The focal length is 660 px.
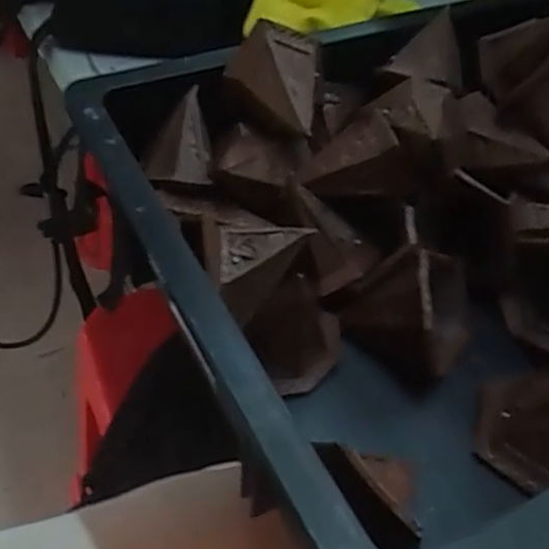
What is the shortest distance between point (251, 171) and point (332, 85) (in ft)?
0.35

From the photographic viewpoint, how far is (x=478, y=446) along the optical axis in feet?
1.07

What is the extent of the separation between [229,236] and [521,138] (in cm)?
18.8

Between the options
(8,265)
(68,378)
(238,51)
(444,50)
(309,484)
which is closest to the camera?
(309,484)

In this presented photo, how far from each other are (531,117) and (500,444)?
18.1cm

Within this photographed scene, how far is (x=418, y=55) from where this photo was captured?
42.3 centimetres

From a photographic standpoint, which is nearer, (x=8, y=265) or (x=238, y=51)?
(x=238, y=51)

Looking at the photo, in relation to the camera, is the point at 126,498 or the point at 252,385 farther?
the point at 126,498

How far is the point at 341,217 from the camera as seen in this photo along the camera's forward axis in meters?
0.37

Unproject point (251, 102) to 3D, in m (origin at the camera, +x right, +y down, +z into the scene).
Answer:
(-0.014, -0.101, 0.386)

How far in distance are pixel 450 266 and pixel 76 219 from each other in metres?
0.31

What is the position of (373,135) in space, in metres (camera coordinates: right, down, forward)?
(0.054, -0.075, 0.361)

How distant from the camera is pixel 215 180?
1.180 feet

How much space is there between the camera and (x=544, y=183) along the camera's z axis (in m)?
0.38

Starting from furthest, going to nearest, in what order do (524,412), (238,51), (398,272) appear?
(238,51)
(398,272)
(524,412)

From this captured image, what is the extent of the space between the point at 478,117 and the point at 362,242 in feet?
0.38

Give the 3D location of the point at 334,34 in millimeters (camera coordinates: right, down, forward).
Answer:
(38, -155, 429)

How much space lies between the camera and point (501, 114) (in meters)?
0.40

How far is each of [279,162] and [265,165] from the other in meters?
0.01

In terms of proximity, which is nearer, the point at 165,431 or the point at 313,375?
the point at 313,375

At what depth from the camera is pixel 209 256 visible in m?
0.30

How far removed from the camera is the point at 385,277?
1.162 ft

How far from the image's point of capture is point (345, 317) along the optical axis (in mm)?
365
